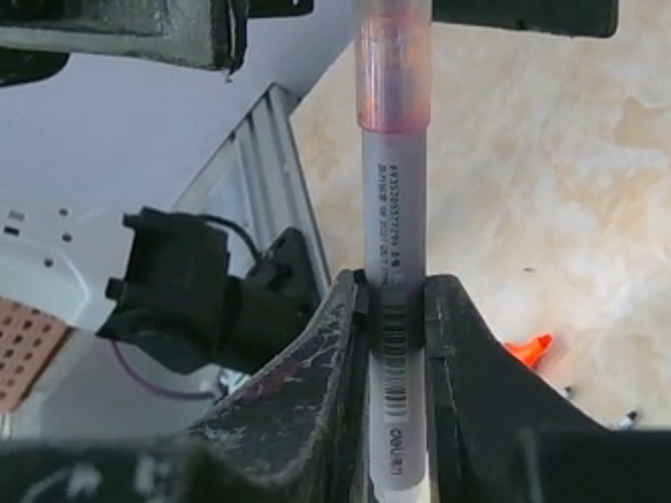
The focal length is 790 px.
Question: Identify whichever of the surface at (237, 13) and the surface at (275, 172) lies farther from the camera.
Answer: the surface at (275, 172)

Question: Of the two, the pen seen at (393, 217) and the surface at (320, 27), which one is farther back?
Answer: the surface at (320, 27)

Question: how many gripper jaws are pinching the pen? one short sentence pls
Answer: Two jaws are pinching it.

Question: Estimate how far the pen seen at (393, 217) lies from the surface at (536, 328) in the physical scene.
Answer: 308 mm

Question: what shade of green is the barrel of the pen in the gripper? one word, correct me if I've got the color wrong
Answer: White

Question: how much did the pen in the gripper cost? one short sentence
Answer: Can't tell the price from the photo.

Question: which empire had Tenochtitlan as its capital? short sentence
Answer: Tenochtitlan was the capital of the Aztec Empire.

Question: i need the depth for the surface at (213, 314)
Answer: 527 mm

